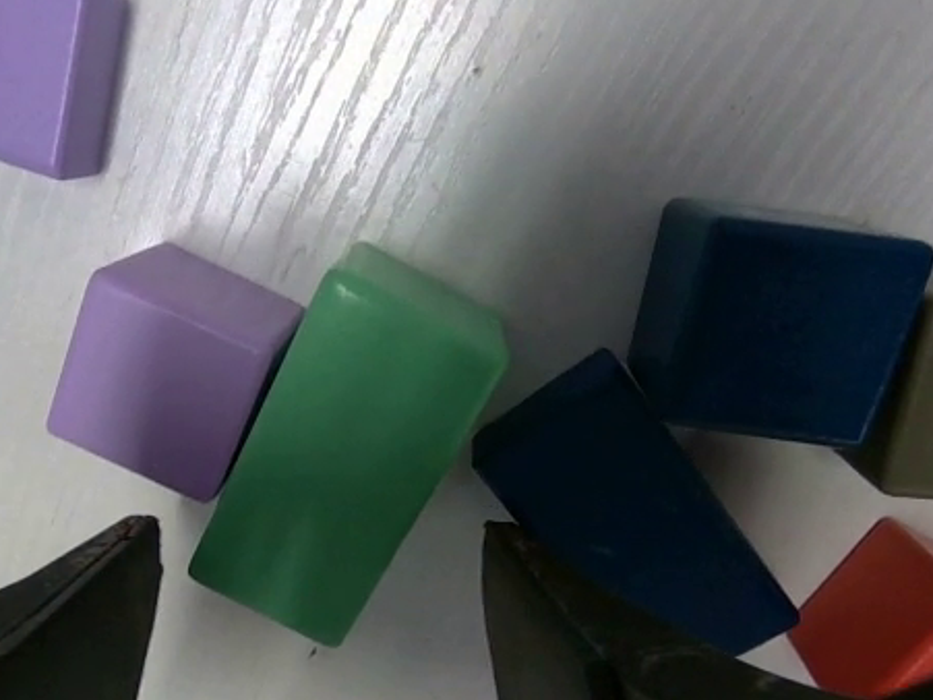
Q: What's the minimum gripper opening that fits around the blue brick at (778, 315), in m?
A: I'd put it at 0.037m.
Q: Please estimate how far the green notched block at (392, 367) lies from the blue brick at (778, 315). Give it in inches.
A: About 2.1in.
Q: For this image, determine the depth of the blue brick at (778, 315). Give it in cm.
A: 11.0cm.
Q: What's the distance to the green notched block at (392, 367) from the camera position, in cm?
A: Roughly 12.0cm from the viewpoint.
